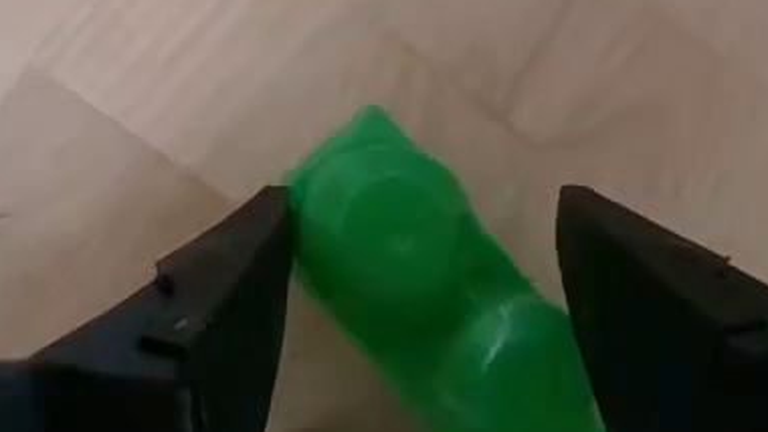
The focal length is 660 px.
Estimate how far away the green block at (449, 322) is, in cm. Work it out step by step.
Actual size: about 2.7 cm
Endpoints: (386, 376), (514, 269)
Size in the image = sqrt((514 - 386)^2 + (376 - 269)^2) = 167 px
Depth = focal length * actual size / size in the image = 660 * 2.7 / 167 = 10.7 cm
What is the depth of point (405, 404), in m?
0.12
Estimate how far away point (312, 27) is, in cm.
12.4
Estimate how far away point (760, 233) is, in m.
0.14
